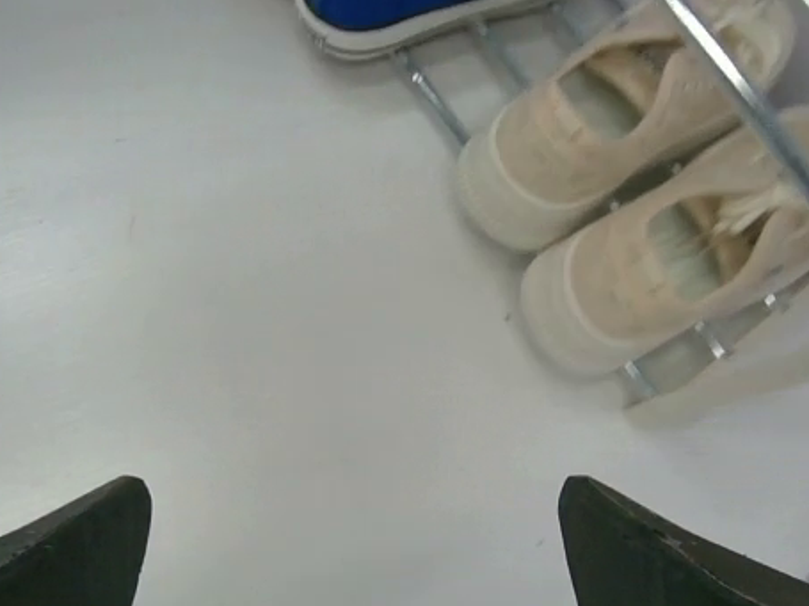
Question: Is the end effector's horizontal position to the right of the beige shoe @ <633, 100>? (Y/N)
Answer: N.

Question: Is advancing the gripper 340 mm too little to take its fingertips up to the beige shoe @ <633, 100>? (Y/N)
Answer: N.

